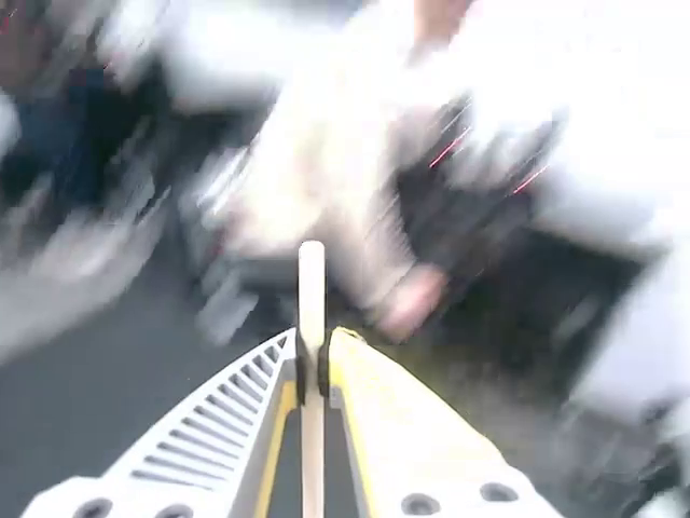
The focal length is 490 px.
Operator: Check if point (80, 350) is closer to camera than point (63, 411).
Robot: no
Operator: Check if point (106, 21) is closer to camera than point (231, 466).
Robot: no
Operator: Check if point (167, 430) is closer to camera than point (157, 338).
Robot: yes
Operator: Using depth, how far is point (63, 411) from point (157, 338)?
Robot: About 14.4 centimeters apart.
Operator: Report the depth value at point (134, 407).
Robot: About 51.0 centimeters.
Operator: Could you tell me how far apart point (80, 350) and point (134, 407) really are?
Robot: approx 11.5 centimeters
